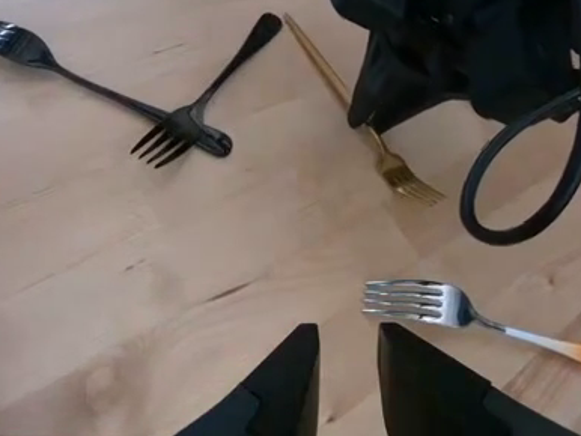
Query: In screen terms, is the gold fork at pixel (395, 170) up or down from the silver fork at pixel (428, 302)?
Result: Up.
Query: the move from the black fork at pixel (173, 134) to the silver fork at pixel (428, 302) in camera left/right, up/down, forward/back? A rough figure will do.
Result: 6 inches right / 4 inches down / 0 inches back.
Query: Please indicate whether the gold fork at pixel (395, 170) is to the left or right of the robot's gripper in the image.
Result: Right.
